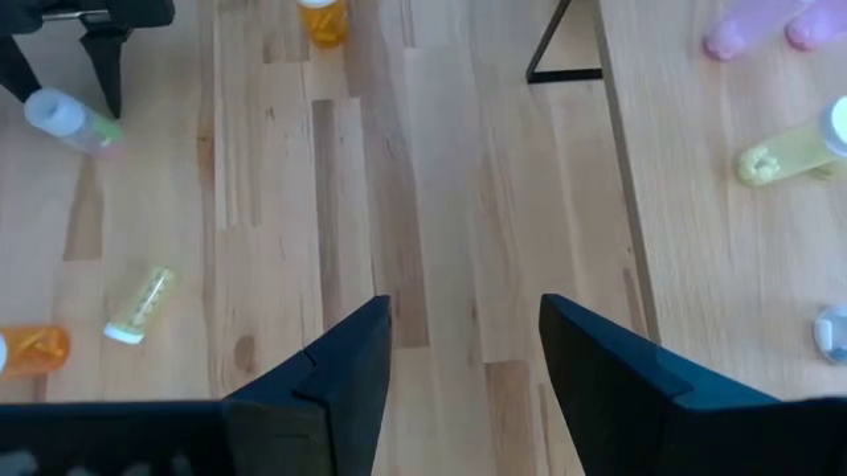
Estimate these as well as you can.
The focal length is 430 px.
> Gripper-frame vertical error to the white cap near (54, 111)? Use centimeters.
3.3 centimeters up
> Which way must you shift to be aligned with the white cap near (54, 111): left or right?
left
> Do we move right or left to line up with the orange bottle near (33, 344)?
left
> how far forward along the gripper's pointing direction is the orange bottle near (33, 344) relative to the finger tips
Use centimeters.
approximately 16.8 centimeters
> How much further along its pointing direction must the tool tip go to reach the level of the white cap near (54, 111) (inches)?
approximately 9.5 inches
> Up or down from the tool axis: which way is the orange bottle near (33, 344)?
down
